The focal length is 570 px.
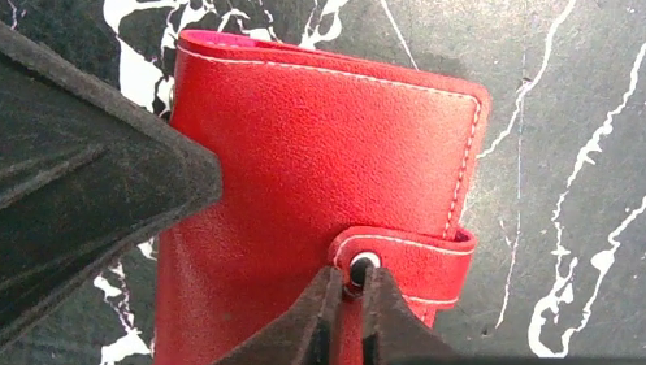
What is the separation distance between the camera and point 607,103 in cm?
15.1

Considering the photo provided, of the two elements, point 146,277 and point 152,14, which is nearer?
point 152,14

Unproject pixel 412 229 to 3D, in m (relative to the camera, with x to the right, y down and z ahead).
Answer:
(0.023, 0.012, 0.144)

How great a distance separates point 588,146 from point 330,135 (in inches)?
3.01

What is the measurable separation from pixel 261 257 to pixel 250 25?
0.193 ft

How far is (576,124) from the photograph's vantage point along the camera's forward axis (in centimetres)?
15.3

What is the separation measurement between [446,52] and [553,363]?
12.4 centimetres

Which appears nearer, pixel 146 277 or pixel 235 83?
pixel 235 83

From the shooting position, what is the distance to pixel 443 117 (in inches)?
5.32

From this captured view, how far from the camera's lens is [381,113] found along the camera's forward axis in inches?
5.26

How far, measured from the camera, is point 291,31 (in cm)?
14.4

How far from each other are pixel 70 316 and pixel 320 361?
108 mm

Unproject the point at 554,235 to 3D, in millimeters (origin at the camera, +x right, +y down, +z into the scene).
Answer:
(70, 16, 164)

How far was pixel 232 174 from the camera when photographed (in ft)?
0.464

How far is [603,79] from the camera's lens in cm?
14.9

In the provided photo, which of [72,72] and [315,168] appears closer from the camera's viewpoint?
[72,72]

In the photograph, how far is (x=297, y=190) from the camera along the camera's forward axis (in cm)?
14.1
